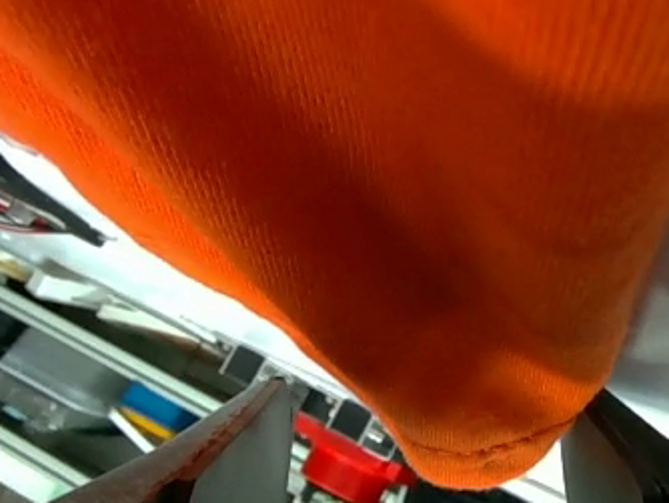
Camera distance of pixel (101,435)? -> 2.20 metres
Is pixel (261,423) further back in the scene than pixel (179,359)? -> no
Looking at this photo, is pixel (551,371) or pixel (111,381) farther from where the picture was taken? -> pixel (111,381)
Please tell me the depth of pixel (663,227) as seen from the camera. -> 0.07 metres
